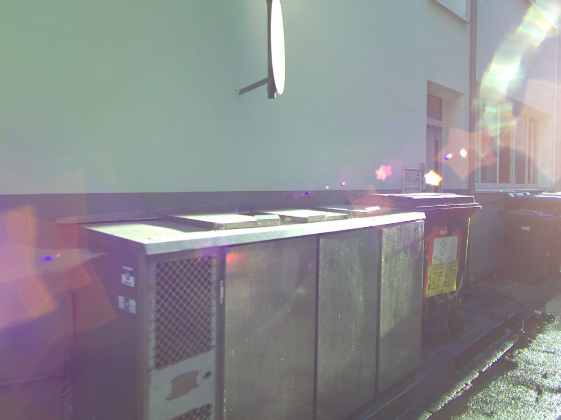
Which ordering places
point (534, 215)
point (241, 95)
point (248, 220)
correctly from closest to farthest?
point (248, 220), point (241, 95), point (534, 215)

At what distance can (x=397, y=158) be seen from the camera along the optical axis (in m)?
4.64

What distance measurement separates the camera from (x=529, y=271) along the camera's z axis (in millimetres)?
6216

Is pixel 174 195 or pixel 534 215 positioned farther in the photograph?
pixel 534 215

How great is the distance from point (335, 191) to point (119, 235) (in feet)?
6.95

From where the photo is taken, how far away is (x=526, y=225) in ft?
20.5

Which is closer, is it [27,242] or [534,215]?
[27,242]

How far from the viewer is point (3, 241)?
1978 millimetres

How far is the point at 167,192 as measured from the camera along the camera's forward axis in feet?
8.55

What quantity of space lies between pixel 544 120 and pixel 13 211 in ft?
35.5

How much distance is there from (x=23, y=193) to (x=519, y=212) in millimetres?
6545

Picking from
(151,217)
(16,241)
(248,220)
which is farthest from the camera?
(248,220)

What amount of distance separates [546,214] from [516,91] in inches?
100

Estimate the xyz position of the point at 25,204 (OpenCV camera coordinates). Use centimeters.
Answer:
(-131, -3, 201)

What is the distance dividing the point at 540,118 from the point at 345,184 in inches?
316

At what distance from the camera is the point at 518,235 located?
21.1ft

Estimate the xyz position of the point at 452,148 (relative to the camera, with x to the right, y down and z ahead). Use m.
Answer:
(2.55, -0.88, 6.06)

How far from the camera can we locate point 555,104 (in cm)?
932

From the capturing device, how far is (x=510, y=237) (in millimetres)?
6409

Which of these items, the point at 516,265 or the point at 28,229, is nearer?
the point at 28,229

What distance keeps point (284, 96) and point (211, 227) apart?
4.20ft

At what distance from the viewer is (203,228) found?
8.90ft

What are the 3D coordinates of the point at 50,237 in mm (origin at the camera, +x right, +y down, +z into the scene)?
(-1238, 145, 2119)
